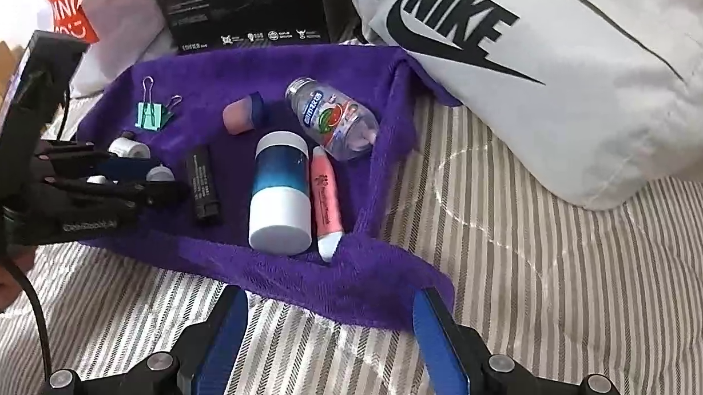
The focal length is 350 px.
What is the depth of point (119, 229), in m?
0.18
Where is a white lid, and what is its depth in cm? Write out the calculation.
Position in the image: (281, 210)
Endpoints: (249, 220), (310, 220)
Size in the image = 310 - 249 = 61 px
Actual size ~ 3.4 cm
Distance = focal length * actual size / size in the image = 350 * 3.4 / 61 = 19.5 cm
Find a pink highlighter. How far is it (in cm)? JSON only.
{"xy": [325, 198], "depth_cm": 21.5}
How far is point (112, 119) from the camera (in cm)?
33.3
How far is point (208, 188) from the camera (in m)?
0.24
